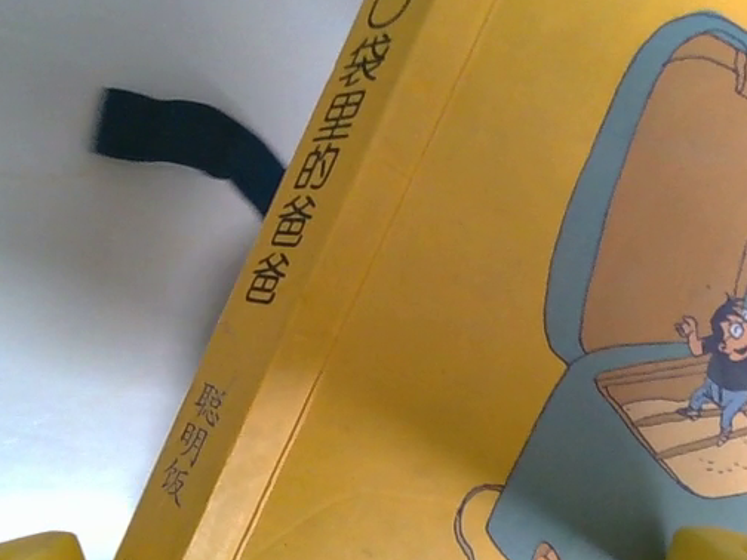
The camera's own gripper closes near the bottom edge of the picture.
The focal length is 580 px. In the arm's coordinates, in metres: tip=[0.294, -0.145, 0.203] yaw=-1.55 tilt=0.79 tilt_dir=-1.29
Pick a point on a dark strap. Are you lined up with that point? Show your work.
Dark strap: at (187, 135)
Spot straight below the gripper: (376, 555)
Offset right in the image ≈ 0.068 m, ignoring height (the point only appears left of the landing spot because of the viewpoint)
Offset up in the image ≈ 0.074 m
Image right, in the arm's axes = (cos(yaw), sin(yaw)) = (cos(-1.55), sin(-1.55)) = (0.021, -1.000)
Image up, in the arm's axes = (-sin(yaw), cos(yaw)) = (1.000, 0.021)
Move = offset right · image right + offset up · image up = 0.068 · (0.021, -1.000) + 0.074 · (1.000, 0.021) = (0.075, -0.066) m
Goal = tip + move = (0.294, -0.145) + (0.075, -0.066) = (0.369, -0.211) m
Length of the move = √(0.075² + (-0.066)²) = 0.100 m
Lined up (within 0.02 m)? 0.100 ≥ 0.02, so no
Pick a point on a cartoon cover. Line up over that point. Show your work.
Cartoon cover: at (483, 431)
Spot straight below the gripper: (376, 555)
Offset right in the image ≈ 0.014 m
Offset up in the image ≈ 0.020 m
Image right, in the arm's axes = (cos(yaw), sin(yaw)) = (cos(-1.55), sin(-1.55)) = (0.021, -1.000)
Image up, in the arm's axes = (-sin(yaw), cos(yaw)) = (1.000, 0.021)
Move = offset right · image right + offset up · image up = 0.014 · (0.021, -1.000) + 0.020 · (1.000, 0.021) = (0.020, -0.014) m
Goal = tip + move = (0.294, -0.145) + (0.020, -0.014) = (0.314, -0.159) m
Length of the move = √(0.020² + (-0.014)²) = 0.024 m
Lined up before moving (within 0.02 m)? 0.024 ≥ 0.02, so no
